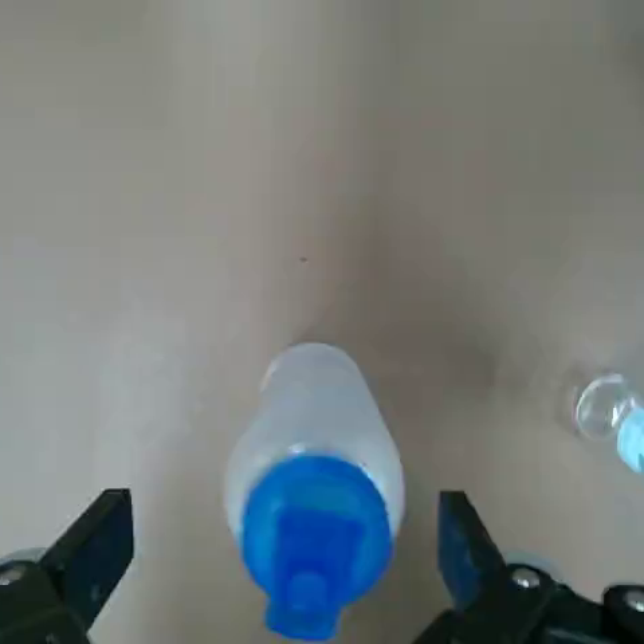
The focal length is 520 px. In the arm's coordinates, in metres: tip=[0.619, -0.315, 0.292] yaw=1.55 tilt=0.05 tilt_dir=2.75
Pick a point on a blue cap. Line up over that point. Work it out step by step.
Blue cap: pixel (314, 538)
Spot straight below the gripper: (291, 479)
Error right in the picture ≈ 0.008 m
Error up in the picture ≈ -0.012 m
Picture right, in the arm's axes = (cos(yaw), sin(yaw)) = (cos(1.55), sin(1.55)) = (0.021, 1.000)
Picture up, in the arm's axes = (-sin(yaw), cos(yaw)) = (-1.000, 0.021)
Move = error right × picture right + error up × picture up = 0.008 × (0.021, 1.000) + (-0.012) × (-1.000, 0.021) = (0.012, 0.008) m
New position = tip + move = (0.619, -0.315) + (0.012, 0.008) = (0.631, -0.307) m
Distance to move = √(0.012² + 0.008²) = 0.014 m
Lined up before the move (within 0.02 m)? 0.014 < 0.02, so yes
